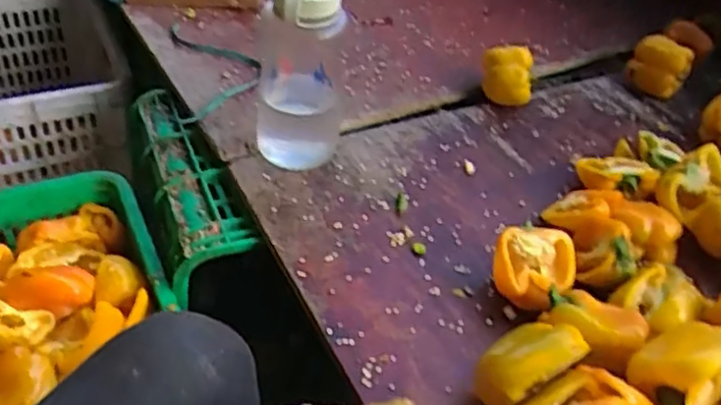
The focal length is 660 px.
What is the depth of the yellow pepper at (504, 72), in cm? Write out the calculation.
Opposite edges: (507, 45), (507, 106)
Real size ≈ 8.1 cm
Size in pixels = 106 − 45 = 61 px
Distance from the camera = focal length × real size / size in pixels = 660 × 8.1 / 61 = 87.6 cm
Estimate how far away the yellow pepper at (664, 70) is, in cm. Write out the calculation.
Opposite edges: (672, 39), (644, 93)
Real size ≈ 8.9 cm
Size in pixels = √((672 − 644)² + (93 − 39)²) = 61 px
Distance from the camera = focal length × real size / size in pixels = 660 × 8.9 / 61 = 96.3 cm
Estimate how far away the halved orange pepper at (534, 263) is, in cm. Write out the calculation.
Opposite edges: (491, 269), (576, 269)
Real size ≈ 8.1 cm
Size in pixels = 576 − 491 = 85 px
Distance from the camera = focal length × real size / size in pixels = 660 × 8.1 / 85 = 62.9 cm
